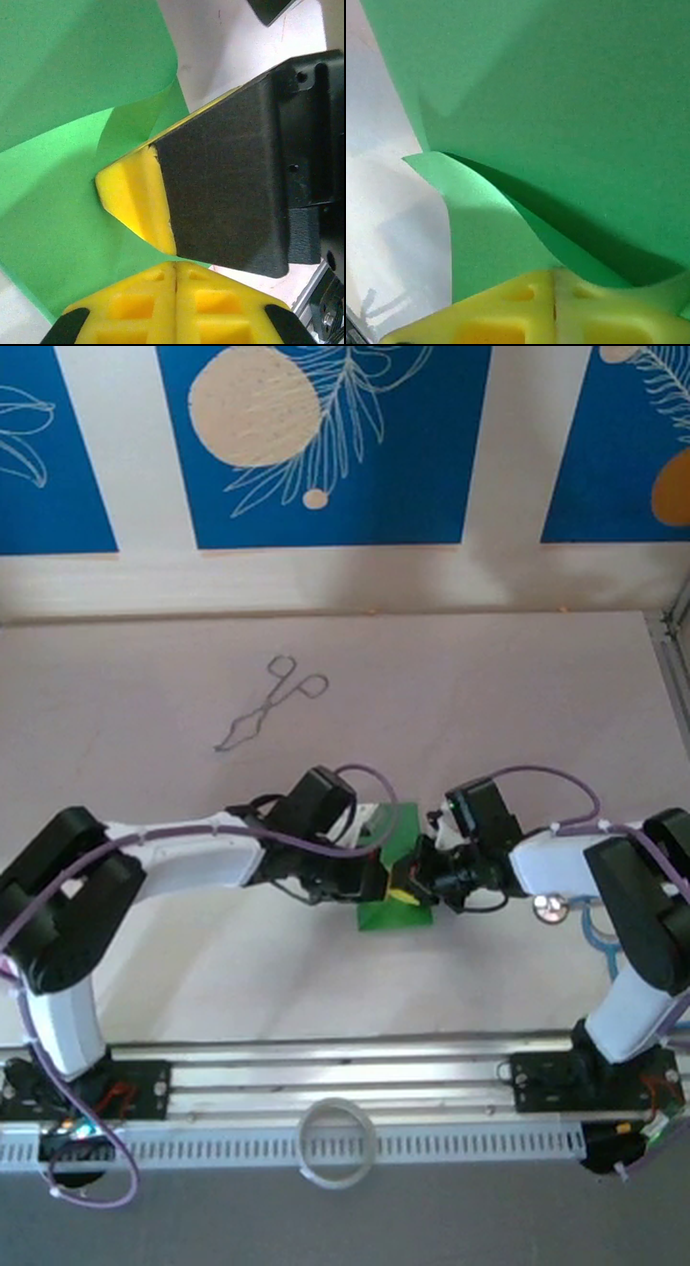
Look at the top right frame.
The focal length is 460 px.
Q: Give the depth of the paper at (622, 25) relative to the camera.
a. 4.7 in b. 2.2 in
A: b. 2.2 in
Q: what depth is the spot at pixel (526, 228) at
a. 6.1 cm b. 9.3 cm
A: b. 9.3 cm
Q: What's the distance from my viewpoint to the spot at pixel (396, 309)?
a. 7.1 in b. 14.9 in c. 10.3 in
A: c. 10.3 in
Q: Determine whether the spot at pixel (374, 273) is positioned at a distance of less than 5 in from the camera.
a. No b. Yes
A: a. No
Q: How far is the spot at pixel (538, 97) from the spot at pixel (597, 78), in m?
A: 0.014 m
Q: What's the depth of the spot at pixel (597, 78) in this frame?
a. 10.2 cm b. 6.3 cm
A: b. 6.3 cm
